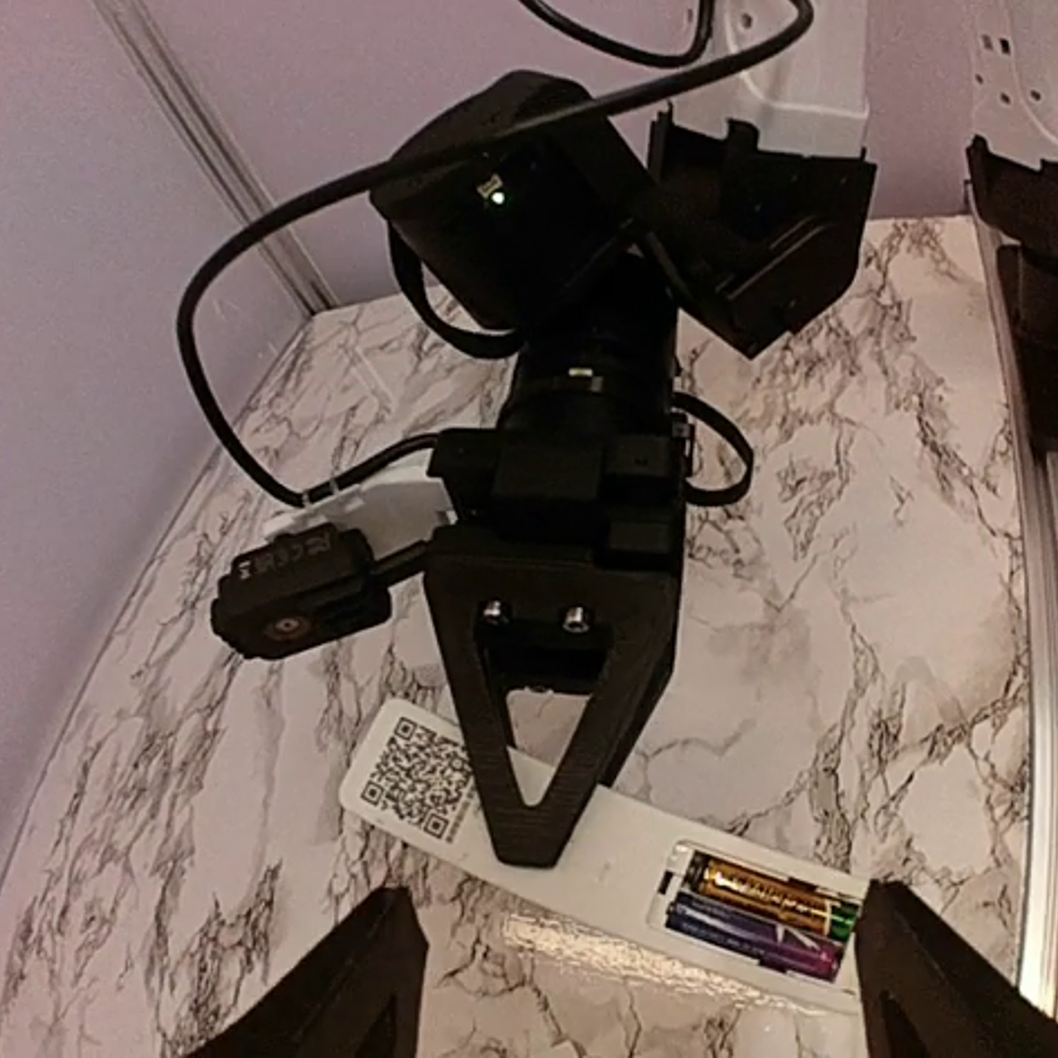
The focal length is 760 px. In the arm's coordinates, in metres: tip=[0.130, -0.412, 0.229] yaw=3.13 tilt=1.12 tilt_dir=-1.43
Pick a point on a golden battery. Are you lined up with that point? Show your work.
Golden battery: at (754, 891)
Spot straight below the gripper: (756, 977)
Offset right in the picture ≈ 0.002 m
Offset up in the picture ≈ 0.022 m
Picture right, in the arm's axes = (cos(yaw), sin(yaw)) = (cos(3.13), sin(3.13)) = (-1.000, 0.012)
Picture up, in the arm's axes = (-sin(yaw), cos(yaw)) = (-0.012, -1.000)
Move = offset right * picture right + offset up * picture up = 0.002 * (-1.000, 0.012) + 0.022 * (-0.012, -1.000) = (-0.002, -0.022) m
Goal = tip + move = (0.130, -0.412) + (-0.002, -0.022) = (0.128, -0.434) m
Length of the move = sqrt((-0.002)^2 + (-0.022)^2) = 0.022 m
Lined up (within 0.02 m)? 0.022 >= 0.02, so no
